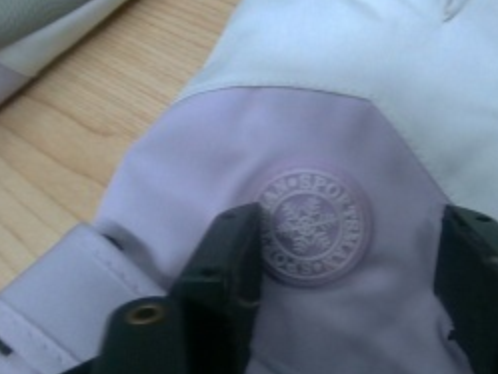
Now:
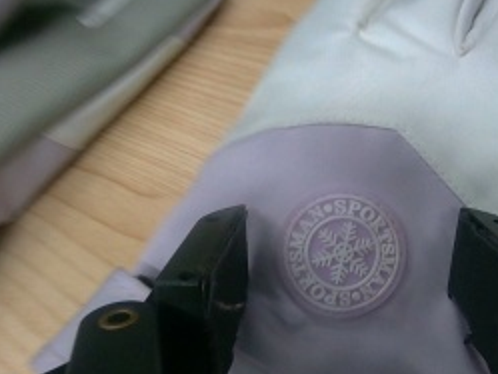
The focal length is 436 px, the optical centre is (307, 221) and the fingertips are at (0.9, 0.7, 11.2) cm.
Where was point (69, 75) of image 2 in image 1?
out of view
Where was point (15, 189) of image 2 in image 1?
out of view
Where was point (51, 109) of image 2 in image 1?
[1, 28]
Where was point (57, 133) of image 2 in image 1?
[6, 56]
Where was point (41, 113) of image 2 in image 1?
out of view
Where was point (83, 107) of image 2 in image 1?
[35, 31]
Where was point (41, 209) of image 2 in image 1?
out of view
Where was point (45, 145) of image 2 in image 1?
out of view
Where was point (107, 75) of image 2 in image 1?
out of view
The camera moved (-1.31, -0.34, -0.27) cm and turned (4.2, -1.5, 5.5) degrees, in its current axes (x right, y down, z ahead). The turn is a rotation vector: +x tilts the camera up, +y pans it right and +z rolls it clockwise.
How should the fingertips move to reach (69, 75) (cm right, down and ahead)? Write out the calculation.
Match in image 1: out of view, so can't triangulate
Depth ≈ 15.3 cm
Right of the camera = (x - centre x) · depth / focal length = (69 - 307) · 15.3 / 436 = -8.4 cm
Down from the camera = (y - centre y) · depth / focal length = (75 - 221) · 15.3 / 436 = -5.1 cm
From the fingertips = (right, down, depth) - fingertips = (-8.4, -5.1, 15.3) - (0.9, 0.7, 11.2) = (-9.3, -5.8, 4.1) cm
Would the fingertips close on that exact spot? no
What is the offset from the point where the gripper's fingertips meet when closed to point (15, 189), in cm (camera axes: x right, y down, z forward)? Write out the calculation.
Match in image 1: out of view, so can't triangulate
Depth ≈ 15.0 cm
Right of the camera ≈ -10.2 cm
Down from the camera ≈ -1.1 cm
From the fingertips = (right, down, depth) - fingertips = (-10.2, -1.1, 15.0) - (0.9, 0.7, 11.2) = (-11.1, -1.8, 3.8) cm
Would the fingertips close on that exact spot? no
